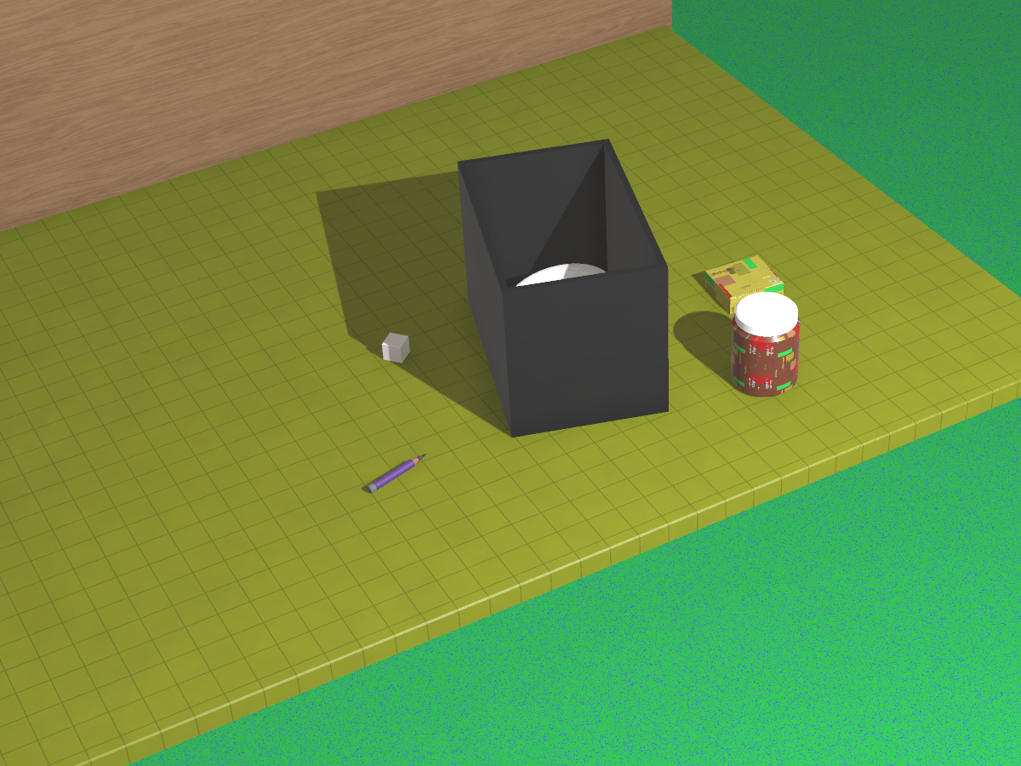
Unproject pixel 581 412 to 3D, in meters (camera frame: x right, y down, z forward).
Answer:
(0.088, 0.036, 2.520)

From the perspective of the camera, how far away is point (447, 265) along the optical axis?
9.261 ft

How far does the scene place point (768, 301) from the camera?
2.533 meters

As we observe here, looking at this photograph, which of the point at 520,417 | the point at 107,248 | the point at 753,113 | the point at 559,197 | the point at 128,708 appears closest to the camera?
the point at 128,708

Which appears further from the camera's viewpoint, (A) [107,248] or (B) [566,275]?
(A) [107,248]

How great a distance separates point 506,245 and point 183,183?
0.590 metres

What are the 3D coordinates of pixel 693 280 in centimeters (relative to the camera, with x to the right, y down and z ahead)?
(24.8, -13.9, 276.6)

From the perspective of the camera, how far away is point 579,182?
104.99 inches

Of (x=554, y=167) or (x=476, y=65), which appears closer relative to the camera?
(x=554, y=167)

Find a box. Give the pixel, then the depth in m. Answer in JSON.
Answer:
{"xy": [741, 282], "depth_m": 2.710}

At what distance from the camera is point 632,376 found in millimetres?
2502

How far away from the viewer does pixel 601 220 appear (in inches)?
106.67

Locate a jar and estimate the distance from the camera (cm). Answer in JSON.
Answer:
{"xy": [765, 344], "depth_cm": 250.2}

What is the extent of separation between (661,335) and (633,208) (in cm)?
16.7

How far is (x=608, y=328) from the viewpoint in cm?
244.9

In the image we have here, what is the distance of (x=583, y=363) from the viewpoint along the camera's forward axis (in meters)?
2.475

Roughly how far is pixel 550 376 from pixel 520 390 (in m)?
0.040

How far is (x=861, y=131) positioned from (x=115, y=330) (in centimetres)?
225.3

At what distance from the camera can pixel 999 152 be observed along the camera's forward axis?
14.489ft
